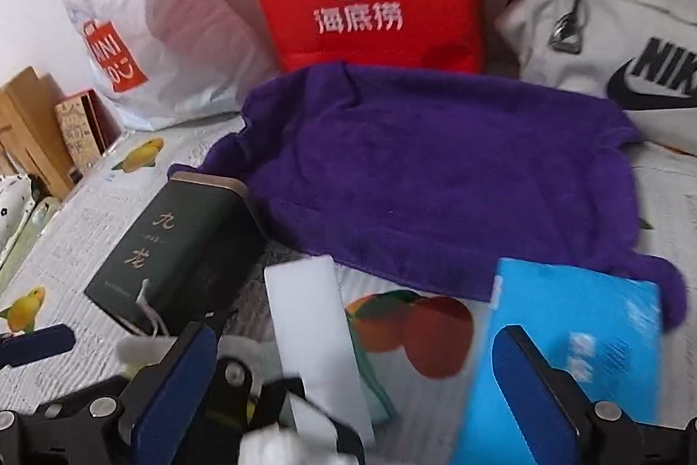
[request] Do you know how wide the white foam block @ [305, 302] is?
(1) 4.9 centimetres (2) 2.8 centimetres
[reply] 2
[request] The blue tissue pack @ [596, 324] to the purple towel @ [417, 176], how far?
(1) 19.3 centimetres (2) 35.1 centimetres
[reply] 1
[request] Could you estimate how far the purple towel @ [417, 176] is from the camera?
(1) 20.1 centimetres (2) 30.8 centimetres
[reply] 2
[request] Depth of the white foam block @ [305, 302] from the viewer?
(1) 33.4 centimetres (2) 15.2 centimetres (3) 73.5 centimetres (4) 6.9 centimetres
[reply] 2
